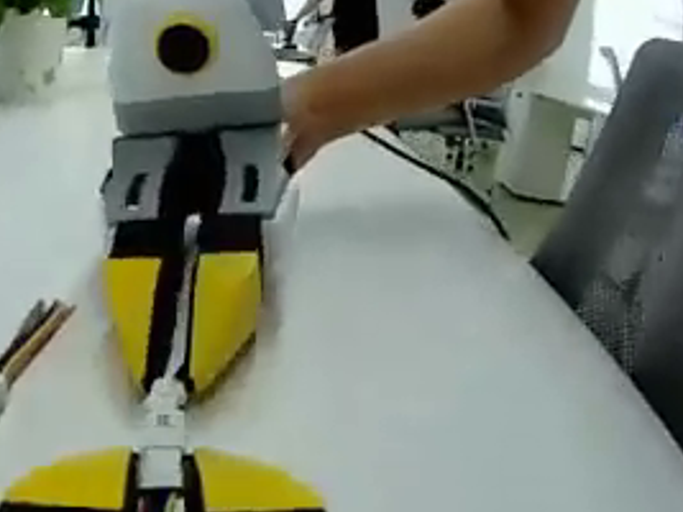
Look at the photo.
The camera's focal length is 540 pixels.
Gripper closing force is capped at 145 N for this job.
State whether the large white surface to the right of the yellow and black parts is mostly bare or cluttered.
Mostly bare
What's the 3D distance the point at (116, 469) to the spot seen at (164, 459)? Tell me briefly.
Roughly 0.025 meters in a straight line.
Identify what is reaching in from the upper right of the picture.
A person's arm
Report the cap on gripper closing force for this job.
145 N
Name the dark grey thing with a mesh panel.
It is the back of an office chair.
